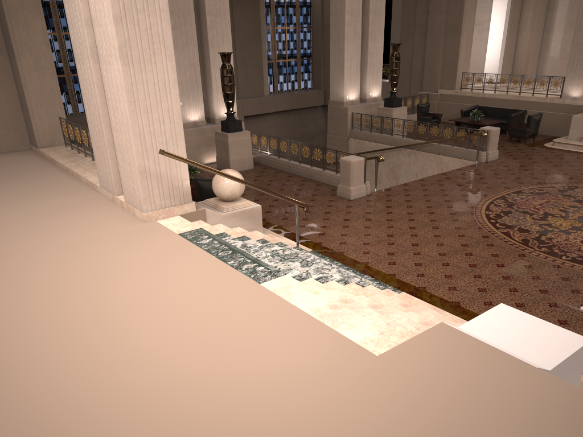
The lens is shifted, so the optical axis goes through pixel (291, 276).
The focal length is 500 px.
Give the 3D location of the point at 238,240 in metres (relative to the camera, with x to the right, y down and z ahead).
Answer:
(-0.67, -0.44, 6.29)

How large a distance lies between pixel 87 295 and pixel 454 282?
4696 mm

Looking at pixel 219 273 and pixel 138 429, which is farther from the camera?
pixel 219 273

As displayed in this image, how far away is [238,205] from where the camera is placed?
7.51 m

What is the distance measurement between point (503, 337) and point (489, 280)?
2.94 metres

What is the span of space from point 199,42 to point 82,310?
10.9 m

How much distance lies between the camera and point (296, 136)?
24.3 m

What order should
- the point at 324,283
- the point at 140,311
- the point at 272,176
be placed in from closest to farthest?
1. the point at 140,311
2. the point at 324,283
3. the point at 272,176

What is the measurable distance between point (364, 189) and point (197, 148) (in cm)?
519

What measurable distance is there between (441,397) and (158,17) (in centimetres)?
525

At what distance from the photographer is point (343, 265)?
23.5ft

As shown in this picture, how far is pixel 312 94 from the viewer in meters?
23.3

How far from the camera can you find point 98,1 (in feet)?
18.8

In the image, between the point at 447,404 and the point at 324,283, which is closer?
the point at 447,404

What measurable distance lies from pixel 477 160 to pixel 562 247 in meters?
5.78

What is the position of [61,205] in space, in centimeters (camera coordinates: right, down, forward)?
(-339, -105, 741)

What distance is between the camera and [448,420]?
3105mm

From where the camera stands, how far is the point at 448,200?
33.4 feet

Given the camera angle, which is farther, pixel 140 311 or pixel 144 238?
pixel 144 238

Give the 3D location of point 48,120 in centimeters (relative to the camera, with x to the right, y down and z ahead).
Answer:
(-515, -331, 1065)

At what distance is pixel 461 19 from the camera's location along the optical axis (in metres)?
17.4

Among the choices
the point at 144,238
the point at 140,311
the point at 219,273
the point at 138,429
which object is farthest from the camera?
the point at 144,238

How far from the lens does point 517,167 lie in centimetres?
1246
